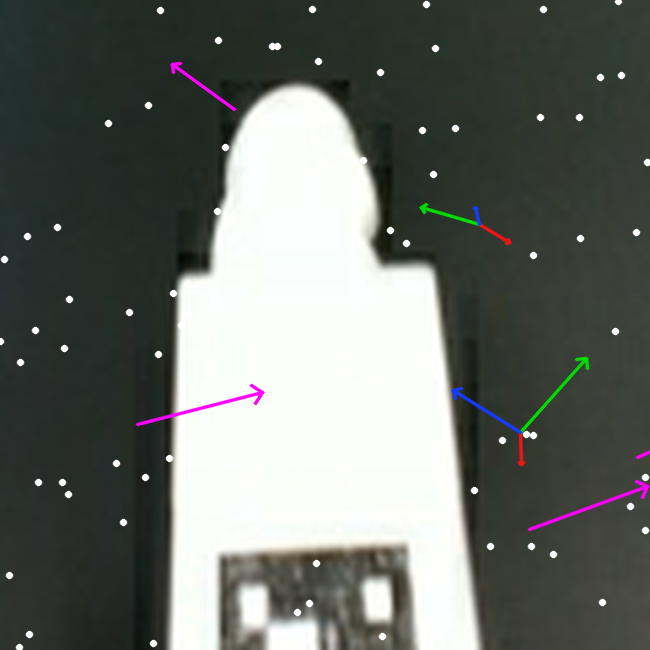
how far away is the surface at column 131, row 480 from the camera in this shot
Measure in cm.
12.5 centimetres
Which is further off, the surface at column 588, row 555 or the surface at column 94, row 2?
the surface at column 94, row 2
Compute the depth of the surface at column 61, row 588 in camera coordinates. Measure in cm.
11.7 centimetres
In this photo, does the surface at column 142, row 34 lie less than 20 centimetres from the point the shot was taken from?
yep
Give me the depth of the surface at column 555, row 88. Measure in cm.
16.5 centimetres
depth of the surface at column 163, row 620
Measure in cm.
11.7 centimetres
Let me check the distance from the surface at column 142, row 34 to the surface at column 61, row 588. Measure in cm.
7.1 centimetres
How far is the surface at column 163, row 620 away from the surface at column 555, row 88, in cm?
9.5 centimetres
